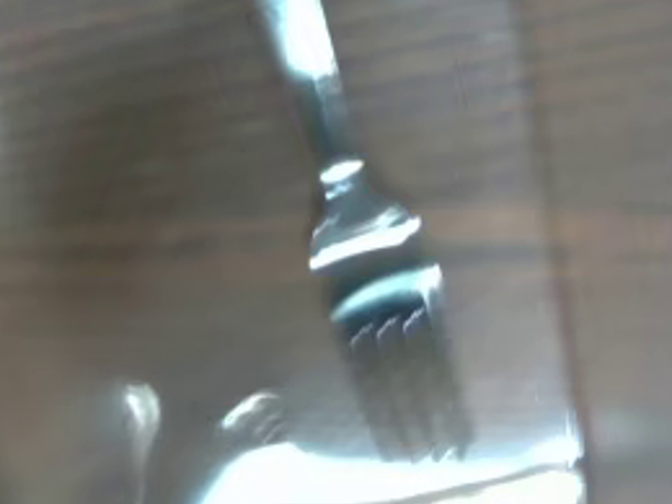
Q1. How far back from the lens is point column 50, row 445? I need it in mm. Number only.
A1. 224

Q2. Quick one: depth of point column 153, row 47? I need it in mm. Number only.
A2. 191

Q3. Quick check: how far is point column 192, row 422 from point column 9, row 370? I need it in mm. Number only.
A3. 51

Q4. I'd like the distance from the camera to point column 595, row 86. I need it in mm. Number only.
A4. 201

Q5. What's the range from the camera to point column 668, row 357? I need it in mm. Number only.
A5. 223

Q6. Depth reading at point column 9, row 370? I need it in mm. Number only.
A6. 216

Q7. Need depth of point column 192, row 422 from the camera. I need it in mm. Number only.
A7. 223

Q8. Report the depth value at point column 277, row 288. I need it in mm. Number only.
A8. 212

